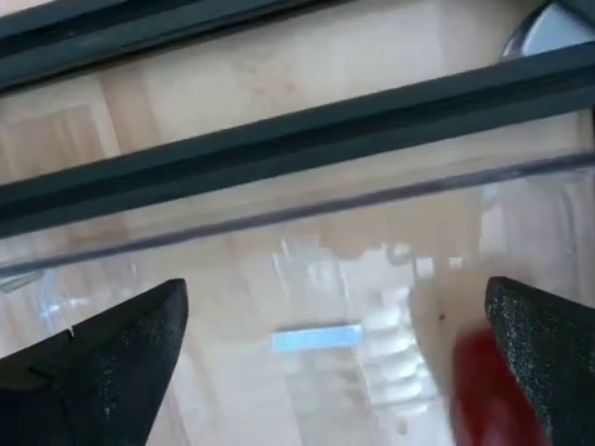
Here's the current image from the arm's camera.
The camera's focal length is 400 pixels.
Along the camera's viewing axis, the point at 293,223 is 168 millimeters out.
From the viewpoint of this photo, the point at 51,291 is 185 millimeters away.
The point at 564,22 has a depth from the camera of 136 millimeters.
Out of the point at 132,424 and the point at 148,279, the one further from the camera is the point at 148,279.
The camera is separated from the point at 461,317 by 169 millimeters.
The point at 39,193 sits 168 millimeters from the camera.
